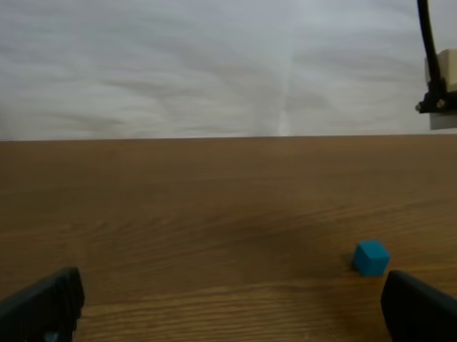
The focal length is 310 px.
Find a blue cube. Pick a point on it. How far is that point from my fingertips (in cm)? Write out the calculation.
Where the fingertips would meet: pixel (229, 288), depth ≈ 9.6 cm
Blue cube: pixel (370, 258), depth ≈ 33.1 cm
Ahead = object depth - fingertip depth = 33.1 - 9.6 = 23.5 cm
Right of the fingertips ≈ 15.1 cm
Down from the fingertips ≈ 5.5 cm
Total distance = √(ahead² + right² + down²) = √(23.5² + 15.1² + 5.5²) = 28.5 cm
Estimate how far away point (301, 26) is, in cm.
57.4
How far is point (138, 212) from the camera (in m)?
0.42
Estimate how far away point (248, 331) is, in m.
0.28
